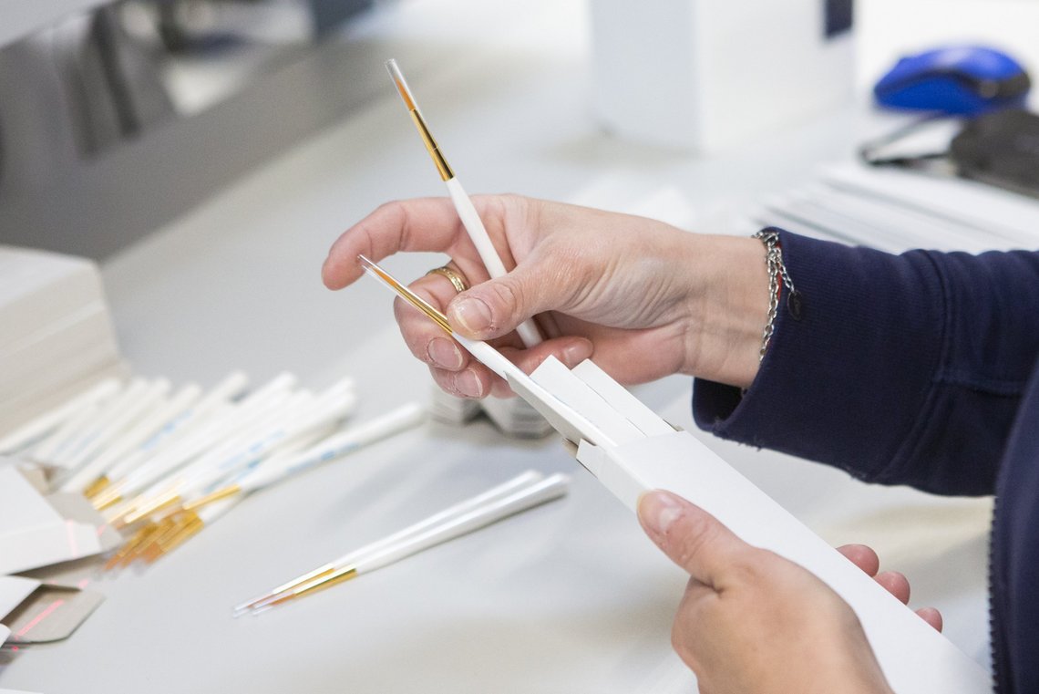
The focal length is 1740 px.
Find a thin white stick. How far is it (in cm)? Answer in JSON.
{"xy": [408, 532], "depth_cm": 74.5}
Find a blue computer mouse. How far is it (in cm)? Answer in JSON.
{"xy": [954, 81], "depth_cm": 110.1}
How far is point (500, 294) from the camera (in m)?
0.698
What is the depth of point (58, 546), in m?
0.728
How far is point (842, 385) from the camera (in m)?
0.730
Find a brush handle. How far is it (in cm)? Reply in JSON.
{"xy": [468, 522], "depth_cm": 74.8}
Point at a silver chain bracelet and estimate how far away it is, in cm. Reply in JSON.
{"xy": [774, 285], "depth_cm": 74.2}
